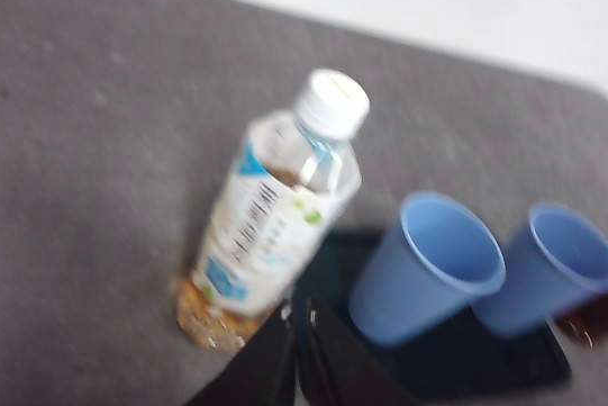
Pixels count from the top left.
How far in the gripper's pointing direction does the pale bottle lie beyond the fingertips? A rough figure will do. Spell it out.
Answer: Fourteen centimetres.
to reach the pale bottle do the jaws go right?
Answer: No.
